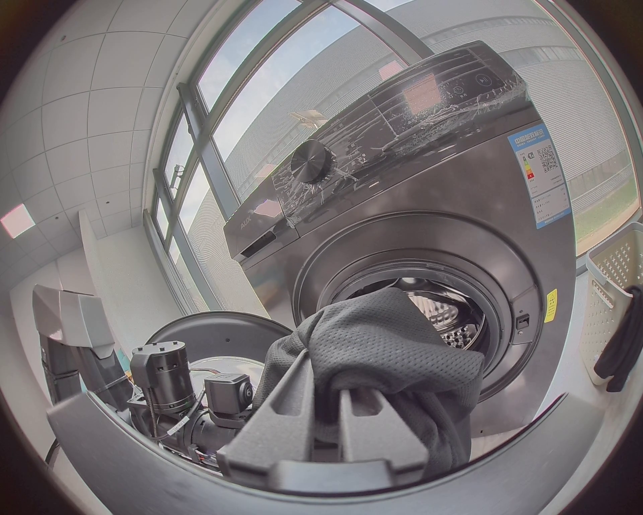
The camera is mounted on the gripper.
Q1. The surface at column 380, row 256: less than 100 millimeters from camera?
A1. No

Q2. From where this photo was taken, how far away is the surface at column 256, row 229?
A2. Approx. 310 millimeters

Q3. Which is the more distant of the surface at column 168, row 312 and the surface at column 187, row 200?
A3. The surface at column 168, row 312

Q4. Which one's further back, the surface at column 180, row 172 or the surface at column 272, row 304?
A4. The surface at column 180, row 172

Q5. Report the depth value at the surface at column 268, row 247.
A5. Approx. 322 millimeters

